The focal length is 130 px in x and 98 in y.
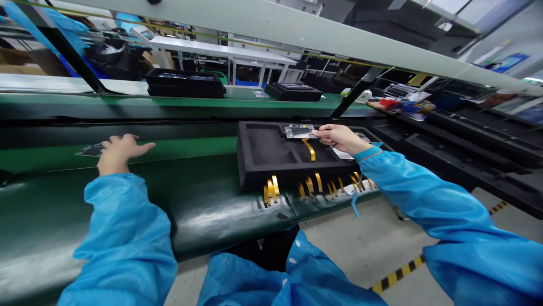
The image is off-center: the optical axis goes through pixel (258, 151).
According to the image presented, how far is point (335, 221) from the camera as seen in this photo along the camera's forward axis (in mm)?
1116

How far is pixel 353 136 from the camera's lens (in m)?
0.317

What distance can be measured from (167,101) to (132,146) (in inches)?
23.51

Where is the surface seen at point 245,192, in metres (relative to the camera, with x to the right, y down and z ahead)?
(-0.042, 0.170, 0.412)

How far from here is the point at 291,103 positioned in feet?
3.287

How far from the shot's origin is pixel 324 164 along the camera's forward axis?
31.3cm

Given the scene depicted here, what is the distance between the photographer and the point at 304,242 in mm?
462

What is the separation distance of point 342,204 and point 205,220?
44.3 centimetres

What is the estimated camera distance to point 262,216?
370 mm

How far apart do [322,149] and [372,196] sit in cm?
41.2

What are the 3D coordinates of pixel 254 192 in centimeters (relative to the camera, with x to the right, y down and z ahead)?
(-1.3, 17.4, 42.3)

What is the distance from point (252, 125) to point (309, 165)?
22.2 centimetres

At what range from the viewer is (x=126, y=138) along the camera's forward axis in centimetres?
35.3

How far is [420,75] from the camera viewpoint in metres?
1.171

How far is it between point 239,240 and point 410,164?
0.460m

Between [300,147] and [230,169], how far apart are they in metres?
0.251

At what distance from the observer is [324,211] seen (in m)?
0.430

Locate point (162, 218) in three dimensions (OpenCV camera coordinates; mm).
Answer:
(-218, 199, 299)
